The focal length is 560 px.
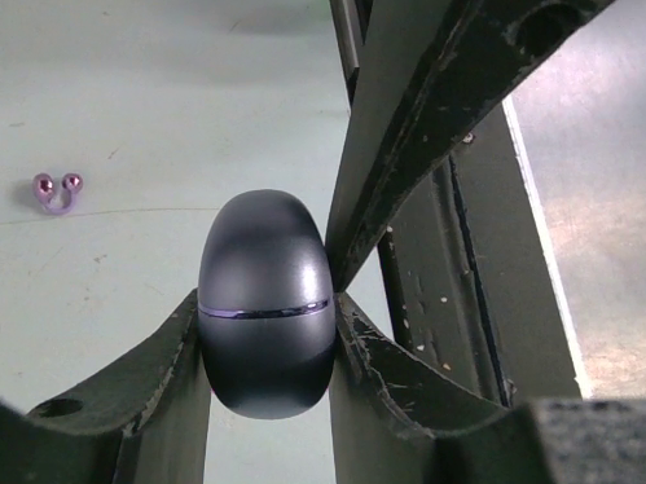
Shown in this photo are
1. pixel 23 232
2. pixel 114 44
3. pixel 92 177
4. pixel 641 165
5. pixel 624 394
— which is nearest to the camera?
pixel 23 232

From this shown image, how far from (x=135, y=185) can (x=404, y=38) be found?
0.295m

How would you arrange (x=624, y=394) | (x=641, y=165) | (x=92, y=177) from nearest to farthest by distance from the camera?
(x=92, y=177)
(x=624, y=394)
(x=641, y=165)

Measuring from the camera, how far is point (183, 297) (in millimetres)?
343

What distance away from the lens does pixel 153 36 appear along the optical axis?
0.391m

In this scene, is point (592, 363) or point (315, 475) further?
point (592, 363)

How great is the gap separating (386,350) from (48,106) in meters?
0.336

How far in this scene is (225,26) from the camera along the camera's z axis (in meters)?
0.411

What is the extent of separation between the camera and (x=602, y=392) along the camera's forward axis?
403 mm

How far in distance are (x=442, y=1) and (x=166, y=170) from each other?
310 mm

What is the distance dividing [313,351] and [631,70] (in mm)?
517

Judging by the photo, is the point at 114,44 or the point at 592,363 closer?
the point at 114,44

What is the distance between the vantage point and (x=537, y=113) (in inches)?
18.22

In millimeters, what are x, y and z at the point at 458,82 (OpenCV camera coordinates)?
(20, -24, 86)

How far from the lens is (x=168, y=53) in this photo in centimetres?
39.1

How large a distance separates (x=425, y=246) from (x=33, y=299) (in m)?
0.258

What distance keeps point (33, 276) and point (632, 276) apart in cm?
42.5

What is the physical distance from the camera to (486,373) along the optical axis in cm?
38.2

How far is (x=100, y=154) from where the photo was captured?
1.164ft

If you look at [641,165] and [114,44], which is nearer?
[114,44]

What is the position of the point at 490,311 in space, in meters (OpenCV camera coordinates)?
(0.114, 0.048, 0.394)

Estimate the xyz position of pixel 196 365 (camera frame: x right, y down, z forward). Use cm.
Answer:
(-2.5, 2.4, 10.9)

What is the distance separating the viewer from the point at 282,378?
0.103 metres
